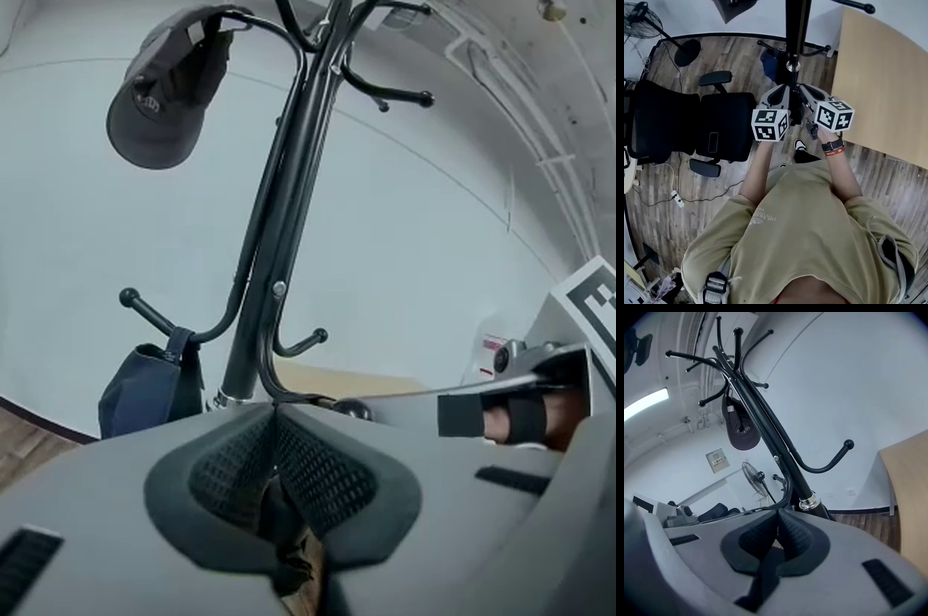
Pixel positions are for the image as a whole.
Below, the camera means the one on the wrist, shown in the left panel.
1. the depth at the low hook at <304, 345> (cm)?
29.3 cm from the camera.
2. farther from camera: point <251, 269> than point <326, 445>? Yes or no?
yes
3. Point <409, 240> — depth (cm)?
Approximately 129.9 cm.
